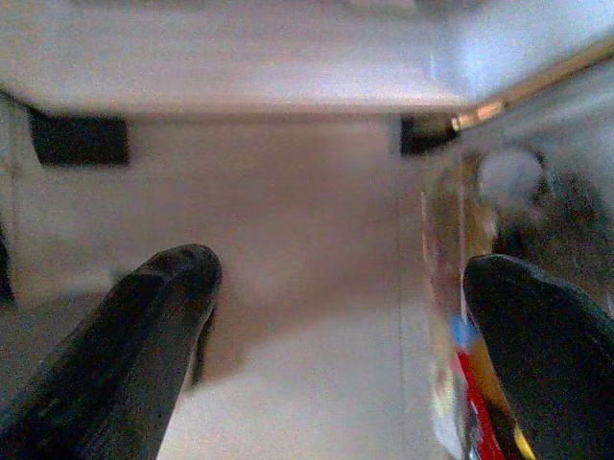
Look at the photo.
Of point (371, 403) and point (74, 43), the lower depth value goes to point (74, 43).
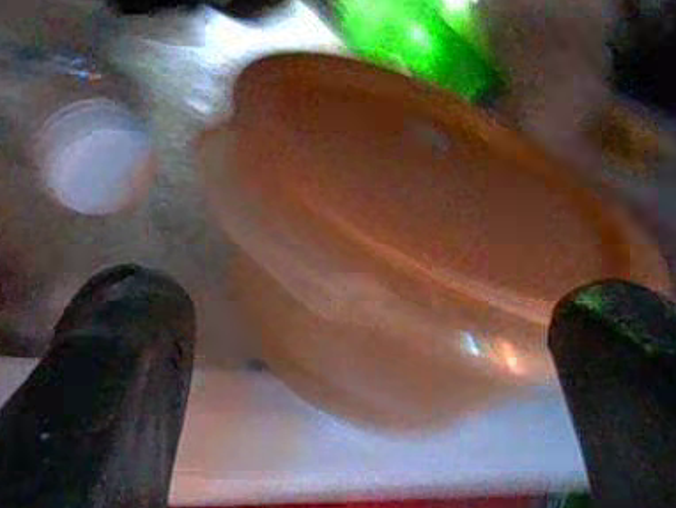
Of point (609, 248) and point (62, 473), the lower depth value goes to point (62, 473).
